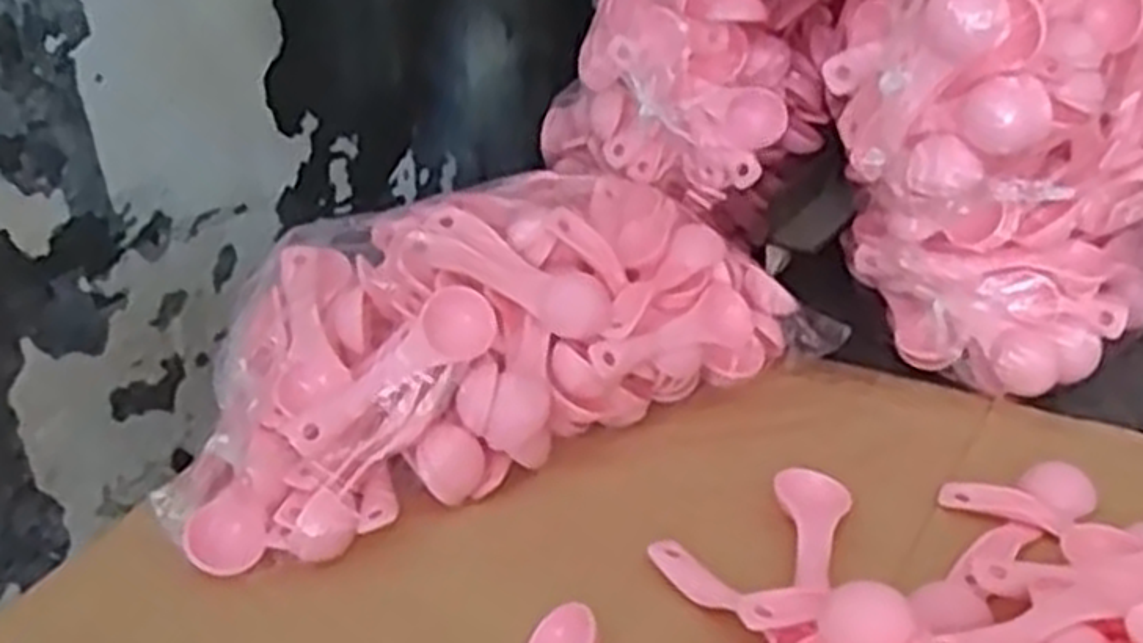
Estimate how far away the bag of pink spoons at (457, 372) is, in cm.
62.3
